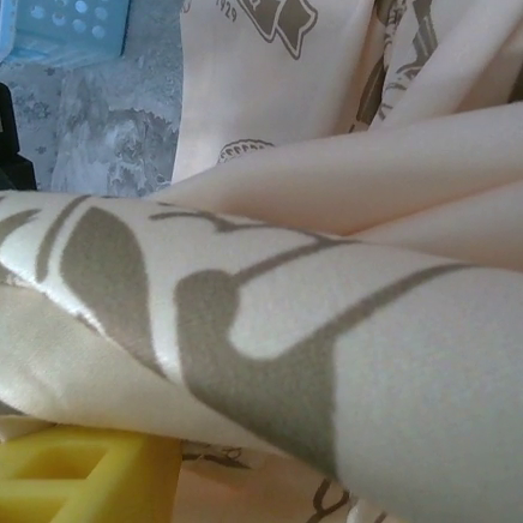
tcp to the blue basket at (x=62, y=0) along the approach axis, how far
13.1 in
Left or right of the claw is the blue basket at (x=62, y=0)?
left
